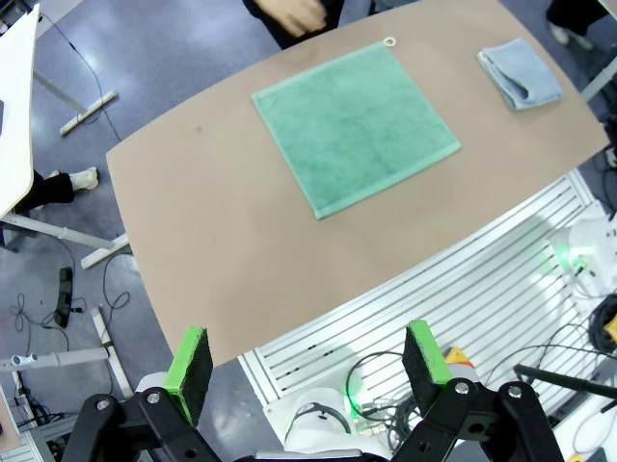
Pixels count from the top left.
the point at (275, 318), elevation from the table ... 0.0 cm
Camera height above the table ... 67.4 cm
